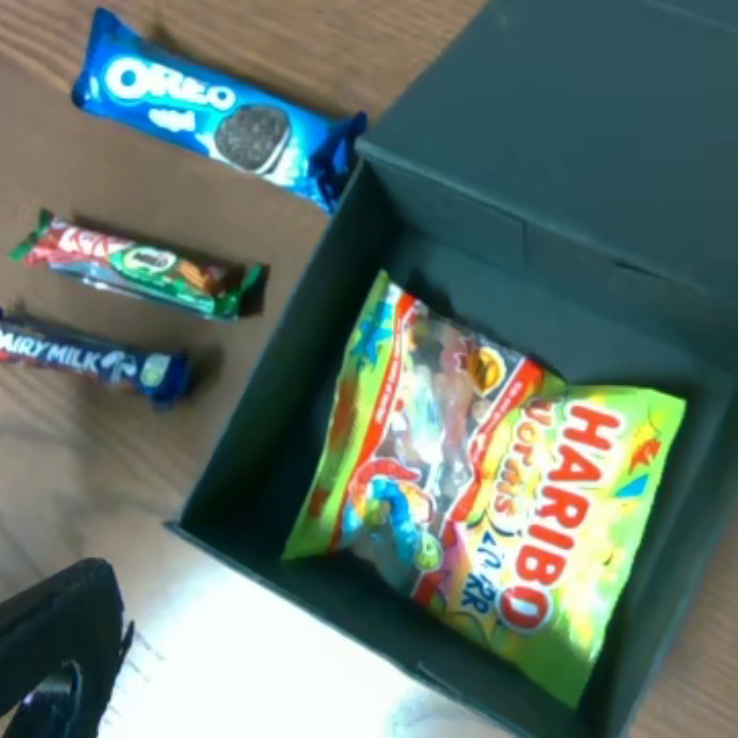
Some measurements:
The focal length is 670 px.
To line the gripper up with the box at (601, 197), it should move 6.8 cm to the right and 2.0 cm up.
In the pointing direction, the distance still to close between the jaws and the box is 20.9 cm.
